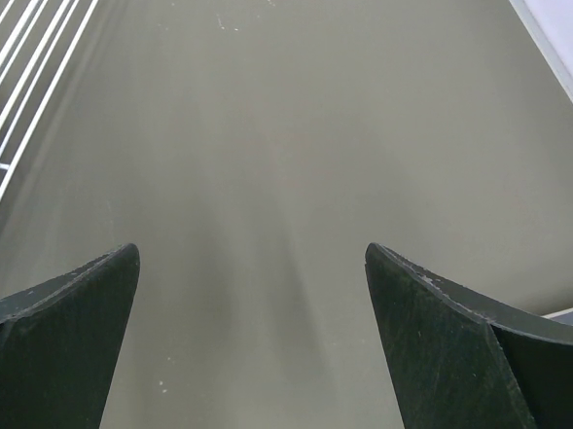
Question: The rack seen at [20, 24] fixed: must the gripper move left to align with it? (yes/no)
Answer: yes

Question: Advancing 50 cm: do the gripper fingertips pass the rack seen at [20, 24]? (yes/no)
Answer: yes

